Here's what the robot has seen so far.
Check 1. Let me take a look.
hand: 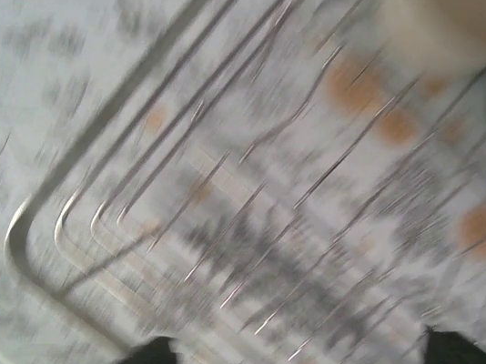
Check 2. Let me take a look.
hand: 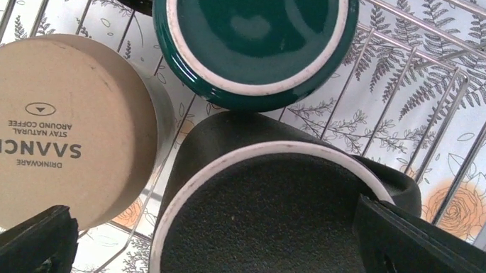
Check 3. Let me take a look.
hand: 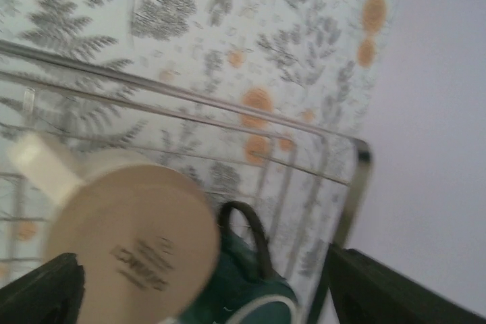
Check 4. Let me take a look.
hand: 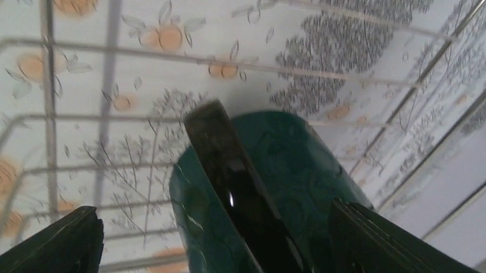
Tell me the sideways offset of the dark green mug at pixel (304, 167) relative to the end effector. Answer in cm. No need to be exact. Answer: right: 4 centimetres
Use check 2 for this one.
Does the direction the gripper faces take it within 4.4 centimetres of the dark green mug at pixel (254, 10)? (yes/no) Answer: no
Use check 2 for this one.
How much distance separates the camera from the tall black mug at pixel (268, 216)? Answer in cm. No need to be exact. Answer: roughly 9 centimetres
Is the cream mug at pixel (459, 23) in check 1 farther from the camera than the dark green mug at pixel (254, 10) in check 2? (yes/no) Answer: yes
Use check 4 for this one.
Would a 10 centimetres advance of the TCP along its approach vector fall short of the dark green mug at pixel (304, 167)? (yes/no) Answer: no
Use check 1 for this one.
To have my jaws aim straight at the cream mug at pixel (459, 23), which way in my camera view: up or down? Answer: up
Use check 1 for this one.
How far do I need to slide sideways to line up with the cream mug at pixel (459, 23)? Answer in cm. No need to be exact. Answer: right: 7 centimetres
